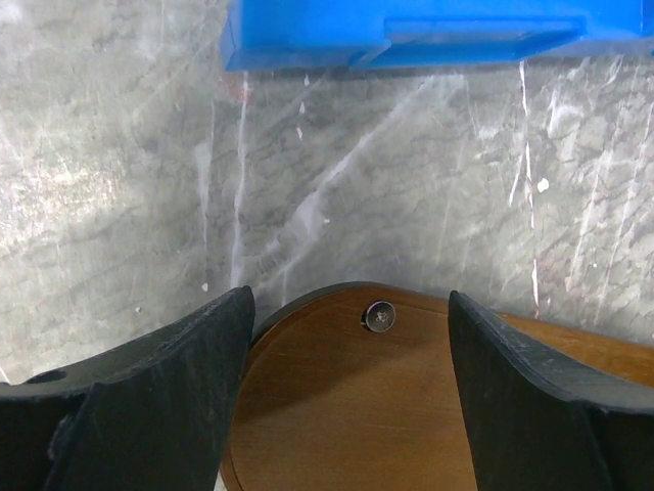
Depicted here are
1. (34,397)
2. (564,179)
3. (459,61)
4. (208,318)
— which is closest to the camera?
(34,397)

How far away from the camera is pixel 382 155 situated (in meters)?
0.18

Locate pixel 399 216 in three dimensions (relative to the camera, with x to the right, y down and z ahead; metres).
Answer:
(0.031, -0.012, 0.188)

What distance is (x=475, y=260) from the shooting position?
20.4 cm

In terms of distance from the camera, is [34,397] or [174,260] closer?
[34,397]

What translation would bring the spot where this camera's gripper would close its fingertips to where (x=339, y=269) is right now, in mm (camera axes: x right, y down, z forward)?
(-2, -9, 34)

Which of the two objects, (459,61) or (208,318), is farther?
(459,61)

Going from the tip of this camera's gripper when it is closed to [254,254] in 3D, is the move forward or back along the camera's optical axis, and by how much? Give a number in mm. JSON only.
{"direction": "forward", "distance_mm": 22}

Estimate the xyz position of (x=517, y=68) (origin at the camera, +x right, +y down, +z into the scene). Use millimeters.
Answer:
(88, -82, 197)

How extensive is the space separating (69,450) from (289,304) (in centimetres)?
10.8

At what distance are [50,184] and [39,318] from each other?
0.04 metres

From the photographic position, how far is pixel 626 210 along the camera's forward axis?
0.763ft

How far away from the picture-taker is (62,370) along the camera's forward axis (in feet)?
0.28

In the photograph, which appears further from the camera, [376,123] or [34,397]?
[376,123]

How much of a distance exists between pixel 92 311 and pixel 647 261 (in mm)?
283

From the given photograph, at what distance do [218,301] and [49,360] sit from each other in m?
0.07

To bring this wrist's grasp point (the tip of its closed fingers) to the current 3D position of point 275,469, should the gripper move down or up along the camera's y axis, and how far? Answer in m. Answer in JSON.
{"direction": "down", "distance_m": 0.063}

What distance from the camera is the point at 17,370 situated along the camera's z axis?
152mm

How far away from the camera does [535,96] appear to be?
20.2cm

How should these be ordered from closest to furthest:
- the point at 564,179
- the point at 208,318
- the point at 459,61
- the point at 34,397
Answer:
the point at 34,397 < the point at 208,318 < the point at 459,61 < the point at 564,179

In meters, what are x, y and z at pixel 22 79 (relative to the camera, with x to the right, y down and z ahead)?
(-0.091, -0.050, 0.141)

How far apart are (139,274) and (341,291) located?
2.77 inches

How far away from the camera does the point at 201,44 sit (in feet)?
0.51

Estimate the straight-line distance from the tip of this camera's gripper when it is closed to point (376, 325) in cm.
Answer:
2.1

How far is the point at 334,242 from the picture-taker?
180 millimetres

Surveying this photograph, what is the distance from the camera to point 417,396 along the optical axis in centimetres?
17.4

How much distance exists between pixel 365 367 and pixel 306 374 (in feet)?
0.07
